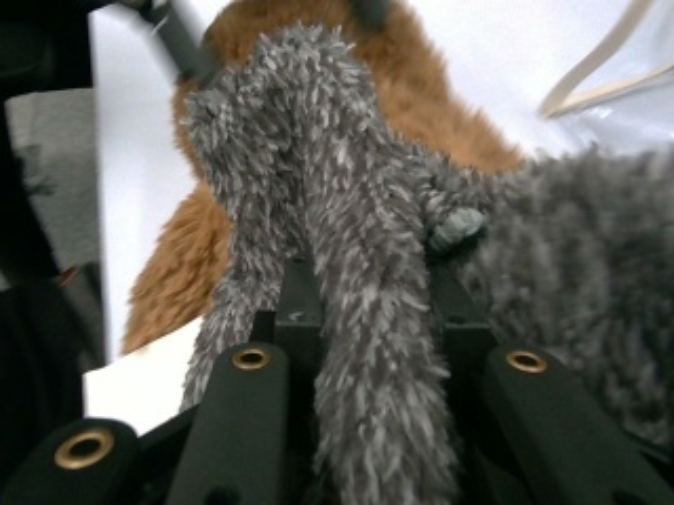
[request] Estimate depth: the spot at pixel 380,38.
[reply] Depth: 17.8 cm.
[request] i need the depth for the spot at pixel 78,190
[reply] It's about 123.4 cm away.
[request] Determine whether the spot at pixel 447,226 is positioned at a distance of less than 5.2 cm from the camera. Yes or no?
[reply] No.
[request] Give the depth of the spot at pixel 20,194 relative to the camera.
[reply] Roughly 43.8 cm from the viewpoint.
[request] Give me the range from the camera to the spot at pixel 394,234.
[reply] 8.6 cm.
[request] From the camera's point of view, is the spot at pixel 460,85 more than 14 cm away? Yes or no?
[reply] Yes.
